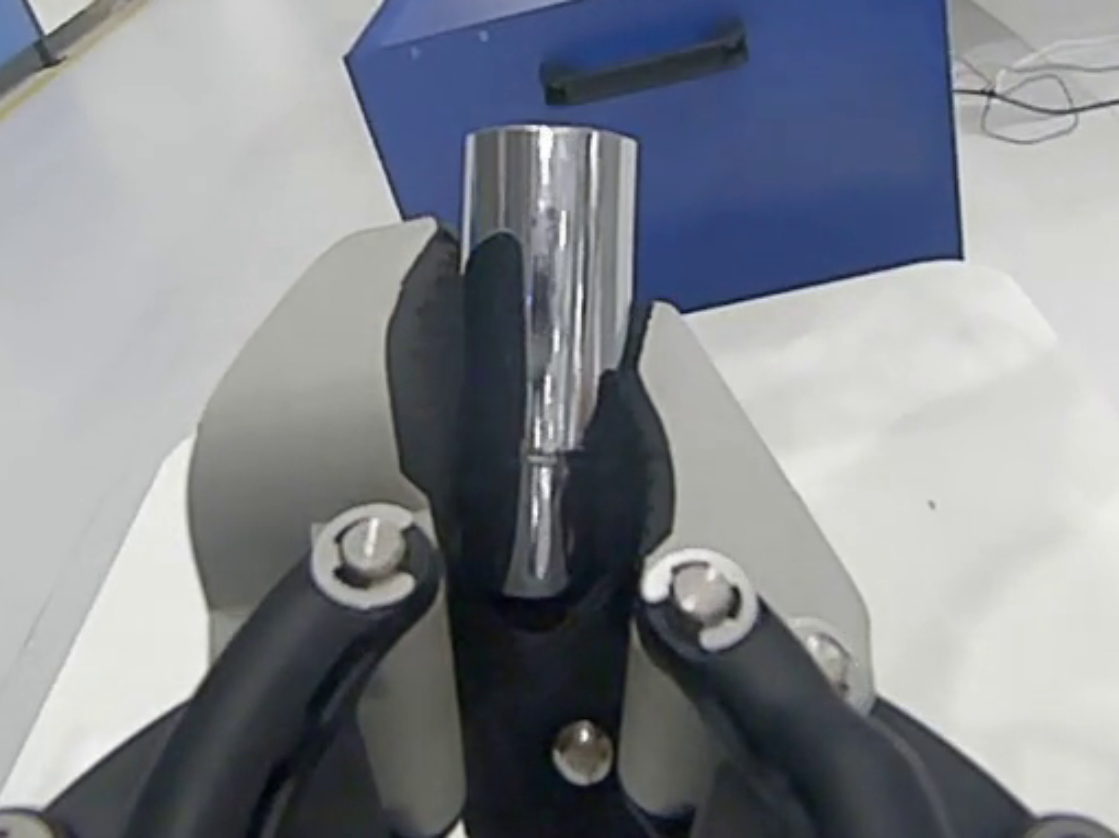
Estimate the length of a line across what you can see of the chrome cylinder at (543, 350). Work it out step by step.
Physical size ≈ 5.1 cm
Endpoints: (535, 594), (552, 127)
Size in the image = sqrt((552 - 535)^2 + (594 - 127)^2) = 467 px
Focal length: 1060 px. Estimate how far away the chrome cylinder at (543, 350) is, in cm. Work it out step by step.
Distance = focal length * physical size / size in the image = 1060 * 5.1 / 467 = 11.6 cm
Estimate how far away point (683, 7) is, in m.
0.699
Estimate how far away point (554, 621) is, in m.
0.110
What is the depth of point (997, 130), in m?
2.196
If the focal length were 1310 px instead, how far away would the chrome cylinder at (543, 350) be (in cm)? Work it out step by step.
Distance = focal length * physical size / size in the image = 1310 * 5.1 / 467 = 14.3 cm
